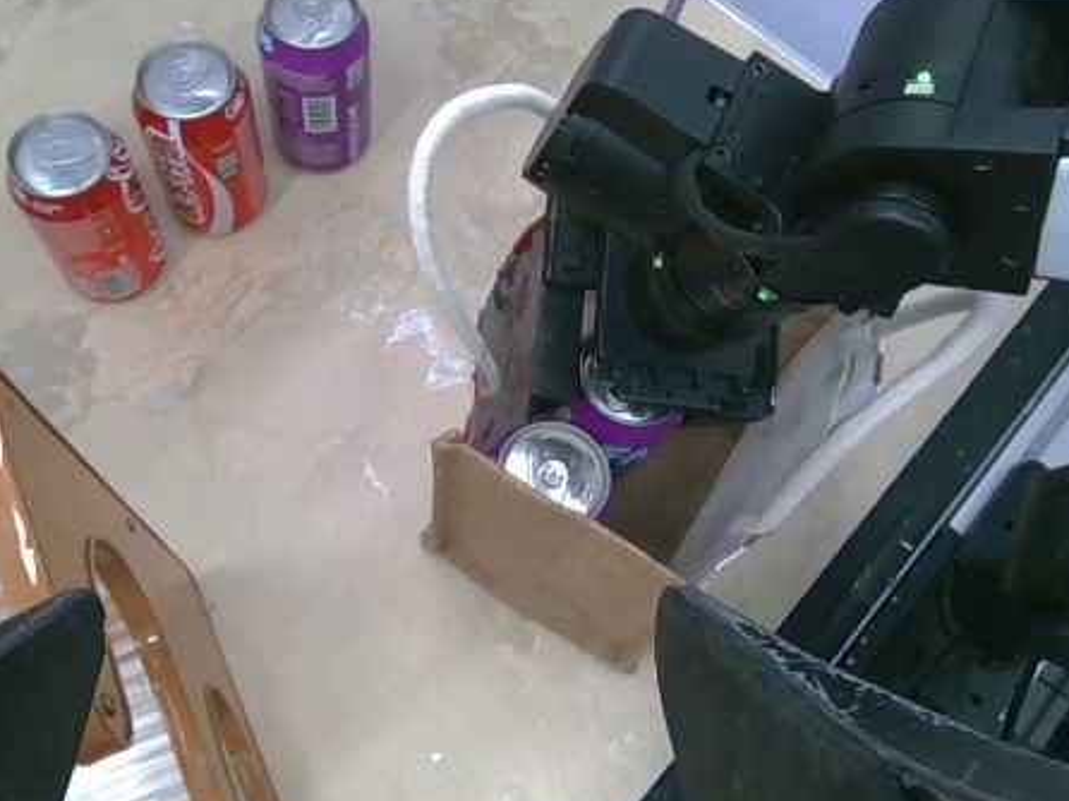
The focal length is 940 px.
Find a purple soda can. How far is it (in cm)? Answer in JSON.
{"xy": [312, 29], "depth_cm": 51.4}
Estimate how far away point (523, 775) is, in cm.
50.6
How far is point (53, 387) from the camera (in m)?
0.560
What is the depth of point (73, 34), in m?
0.642
